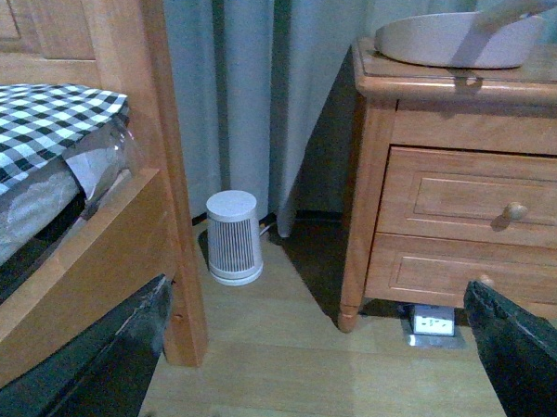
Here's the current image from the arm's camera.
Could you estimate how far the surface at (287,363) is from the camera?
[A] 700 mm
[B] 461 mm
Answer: A
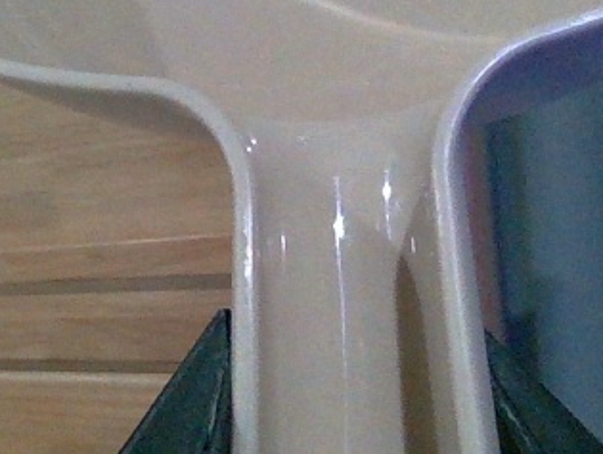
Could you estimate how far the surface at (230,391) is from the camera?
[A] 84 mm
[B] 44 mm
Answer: A
